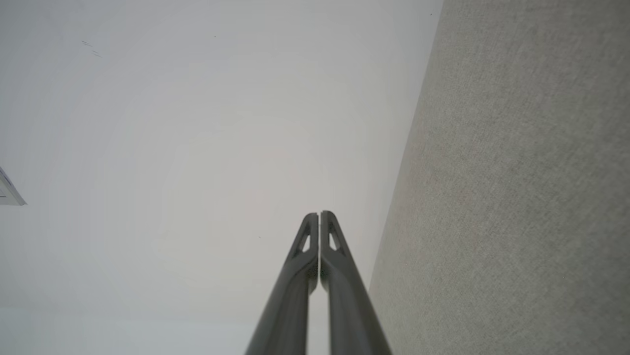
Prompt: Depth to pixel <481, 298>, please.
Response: Around 18.8 cm

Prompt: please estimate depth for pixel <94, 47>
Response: Around 43.0 cm

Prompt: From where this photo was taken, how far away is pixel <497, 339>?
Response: Around 16.9 cm

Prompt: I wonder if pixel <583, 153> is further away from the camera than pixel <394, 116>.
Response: No

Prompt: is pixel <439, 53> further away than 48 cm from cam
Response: No

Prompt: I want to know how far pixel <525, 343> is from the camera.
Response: Around 14.7 cm

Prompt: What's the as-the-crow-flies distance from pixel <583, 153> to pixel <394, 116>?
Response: Around 41.8 cm

